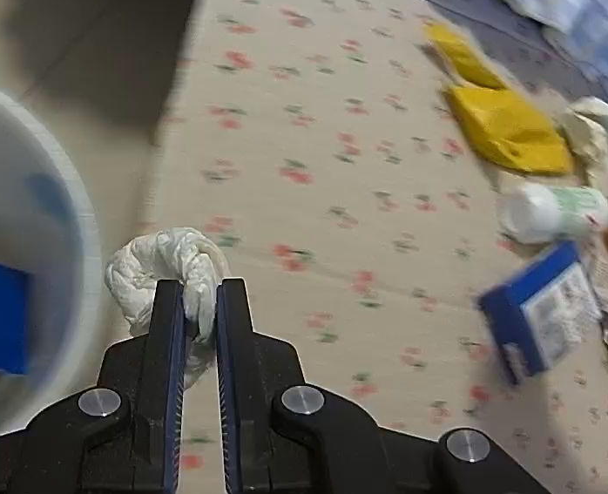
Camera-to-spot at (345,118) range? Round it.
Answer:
In this image, the depth of the spot at (345,118) is roughly 30 centimeters.
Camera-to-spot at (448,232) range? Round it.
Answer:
In this image, the depth of the spot at (448,232) is roughly 31 centimeters.
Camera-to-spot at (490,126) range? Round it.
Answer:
In this image, the depth of the spot at (490,126) is roughly 35 centimeters.
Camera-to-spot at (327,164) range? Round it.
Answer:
In this image, the depth of the spot at (327,164) is roughly 28 centimeters.
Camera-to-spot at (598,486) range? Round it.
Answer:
In this image, the depth of the spot at (598,486) is roughly 30 centimeters.
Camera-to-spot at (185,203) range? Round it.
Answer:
In this image, the depth of the spot at (185,203) is roughly 23 centimeters.
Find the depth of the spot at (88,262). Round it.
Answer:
The z-distance from the camera to the spot at (88,262) is 21 centimeters.
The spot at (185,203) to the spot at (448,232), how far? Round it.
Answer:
The estimated distance from the spot at (448,232) to the spot at (185,203) is 16 centimeters.
